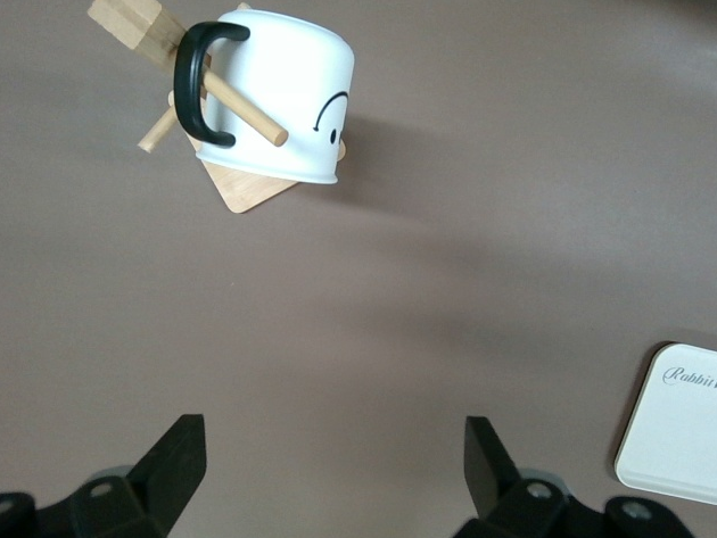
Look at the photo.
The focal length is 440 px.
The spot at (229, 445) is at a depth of 60.1 centimetres.
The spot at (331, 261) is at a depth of 56.6 centimetres.
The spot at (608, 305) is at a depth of 58.8 centimetres.
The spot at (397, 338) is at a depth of 58.5 centimetres.
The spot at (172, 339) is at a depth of 57.6 centimetres.
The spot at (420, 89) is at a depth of 53.7 centimetres.
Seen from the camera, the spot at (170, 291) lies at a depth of 56.6 centimetres.
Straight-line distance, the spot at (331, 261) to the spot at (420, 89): 23.8 centimetres.
